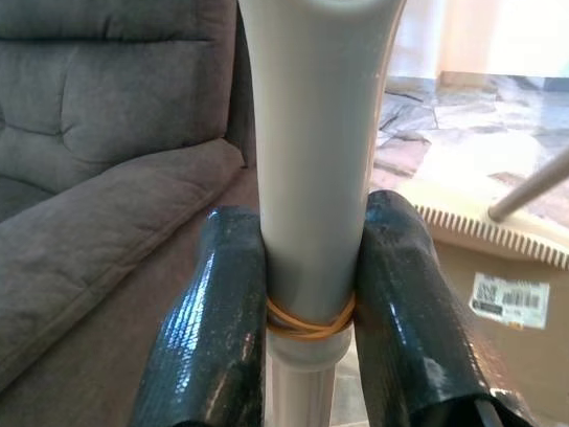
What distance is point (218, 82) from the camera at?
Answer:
0.777 meters
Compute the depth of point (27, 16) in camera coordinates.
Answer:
0.850 meters
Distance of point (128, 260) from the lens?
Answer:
0.597 meters
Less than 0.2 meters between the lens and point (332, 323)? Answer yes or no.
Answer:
yes
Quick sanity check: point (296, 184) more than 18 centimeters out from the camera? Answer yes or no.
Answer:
no
